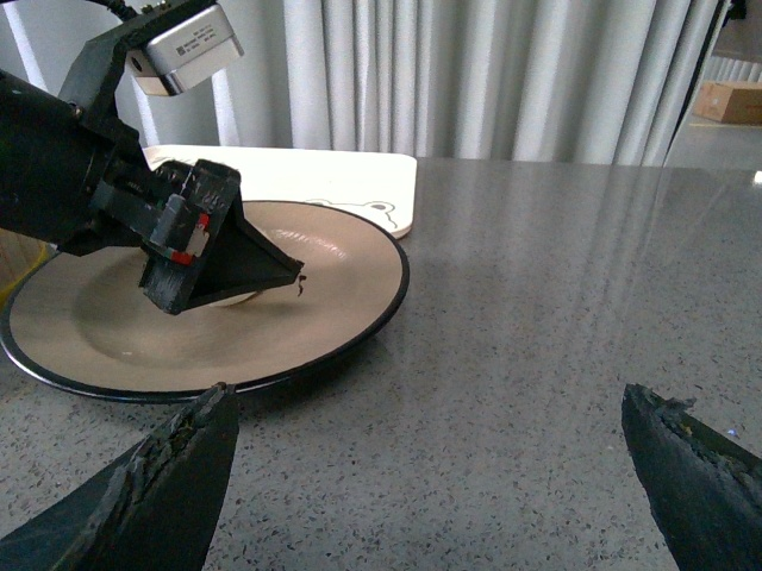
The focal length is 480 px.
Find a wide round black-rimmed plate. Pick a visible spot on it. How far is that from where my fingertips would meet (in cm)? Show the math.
Where the fingertips would meet: pixel (418, 397), depth: about 10.0 cm
Wide round black-rimmed plate: pixel (83, 330), depth: about 25.5 cm
Ahead = object depth - fingertip depth = 25.5 - 10.0 = 15.5 cm
Right of the fingertips: about -16.9 cm
Down from the fingertips: about -0.1 cm
Straight-line distance = sqrt(ahead^2 + right^2 + down^2) = sqrt(15.5^2 + (-16.9)^2 + (-0.1)^2) = 22.9 cm
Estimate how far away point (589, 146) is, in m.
0.71
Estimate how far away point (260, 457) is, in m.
0.23
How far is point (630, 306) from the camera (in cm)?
35.6
